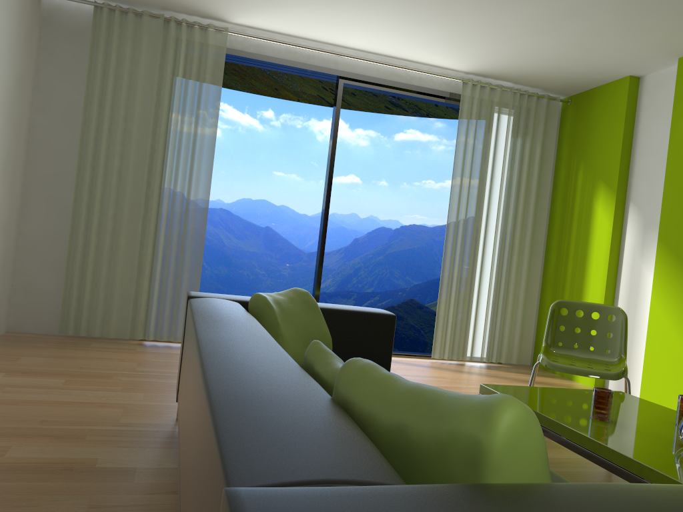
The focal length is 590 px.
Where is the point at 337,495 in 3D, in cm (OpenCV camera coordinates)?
(0, 26, 64)

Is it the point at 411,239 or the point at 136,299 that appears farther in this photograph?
the point at 411,239

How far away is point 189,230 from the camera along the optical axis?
4748 mm

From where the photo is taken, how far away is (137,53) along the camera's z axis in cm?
462

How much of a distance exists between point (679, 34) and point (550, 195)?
2.00m

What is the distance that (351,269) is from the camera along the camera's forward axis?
1154 cm

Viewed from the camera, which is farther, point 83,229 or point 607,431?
point 83,229

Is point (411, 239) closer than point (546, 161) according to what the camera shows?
No

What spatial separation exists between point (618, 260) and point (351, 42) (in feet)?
9.47

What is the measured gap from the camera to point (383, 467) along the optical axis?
0.78 m

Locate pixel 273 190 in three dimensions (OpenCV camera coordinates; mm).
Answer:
(-1292, -1254, 11287)

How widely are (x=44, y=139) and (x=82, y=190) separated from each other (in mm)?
502

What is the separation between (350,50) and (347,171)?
6.43 m

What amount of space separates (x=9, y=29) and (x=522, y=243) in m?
4.47

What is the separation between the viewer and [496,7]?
13.0 feet

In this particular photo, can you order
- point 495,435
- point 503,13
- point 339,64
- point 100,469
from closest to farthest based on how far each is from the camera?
point 495,435
point 100,469
point 503,13
point 339,64

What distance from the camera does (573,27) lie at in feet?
13.5

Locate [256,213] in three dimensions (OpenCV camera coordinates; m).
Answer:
(-1.61, -0.82, 11.21)

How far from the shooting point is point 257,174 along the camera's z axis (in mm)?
11188

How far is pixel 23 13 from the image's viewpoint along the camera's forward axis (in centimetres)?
408

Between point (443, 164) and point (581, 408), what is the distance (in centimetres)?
922

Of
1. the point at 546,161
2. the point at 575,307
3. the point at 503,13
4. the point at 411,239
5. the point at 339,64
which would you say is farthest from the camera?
the point at 411,239

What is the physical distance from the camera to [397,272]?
1149 centimetres
